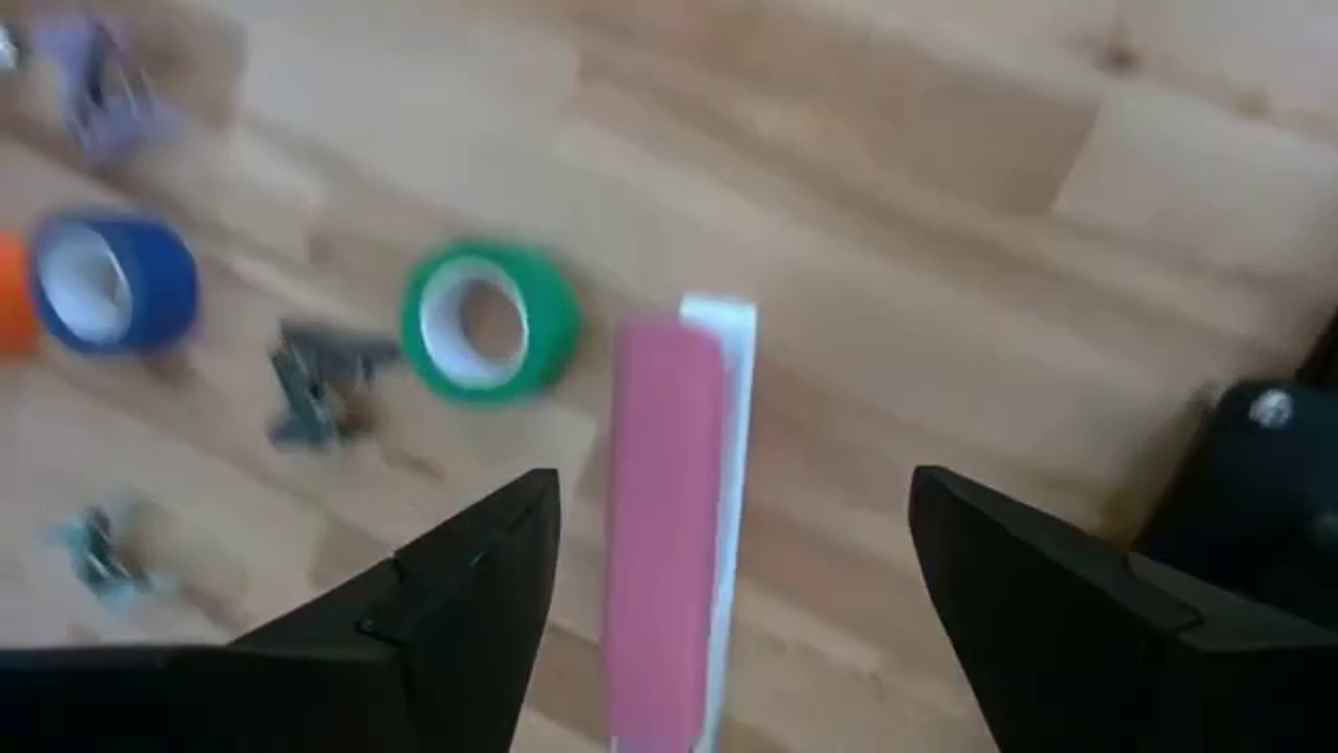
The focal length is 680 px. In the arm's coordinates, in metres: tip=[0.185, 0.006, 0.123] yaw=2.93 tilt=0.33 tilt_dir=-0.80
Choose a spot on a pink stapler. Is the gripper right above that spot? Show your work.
Pink stapler: pixel (670, 521)
Going straight down, the gripper lands at: (820, 362)
Gap right in the picture ≈ -0.033 m
Gap up in the picture ≈ -0.035 m
Picture right, in the arm's axes = (cos(yaw), sin(yaw)) = (cos(2.93), sin(2.93)) = (-0.978, 0.210)
Picture up, in the arm's axes = (-sin(yaw), cos(yaw)) = (-0.210, -0.978)
Move = gap right · picture right + gap up · picture up = -0.033 · (-0.978, 0.210) + (-0.035) · (-0.210, -0.978) = (0.040, 0.027) m
Target = tip + move = (0.185, 0.006) + (0.040, 0.027) = (0.225, 0.033) m
Distance to move = √(0.040² + 0.027²) = 0.048 m
Lined up (within 0.02 m)? 0.048 ≥ 0.02, so no
